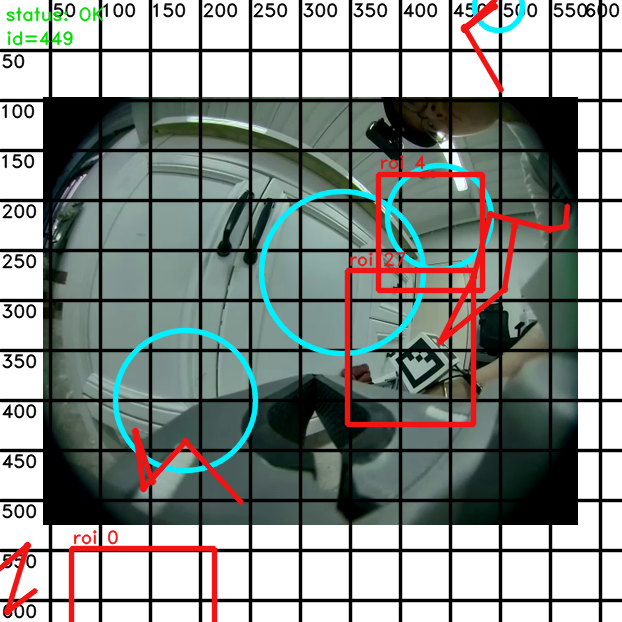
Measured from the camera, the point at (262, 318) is 16.8 cm away.
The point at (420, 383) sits 12.3 cm from the camera.
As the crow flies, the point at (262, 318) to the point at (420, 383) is 23.4 cm.
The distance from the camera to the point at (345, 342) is 25.3 cm.
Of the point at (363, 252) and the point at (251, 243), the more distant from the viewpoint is the point at (363, 252).
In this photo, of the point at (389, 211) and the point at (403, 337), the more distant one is the point at (389, 211).
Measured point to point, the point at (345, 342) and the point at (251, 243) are 23.9 cm apart.
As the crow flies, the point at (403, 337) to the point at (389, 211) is 298.1 cm.
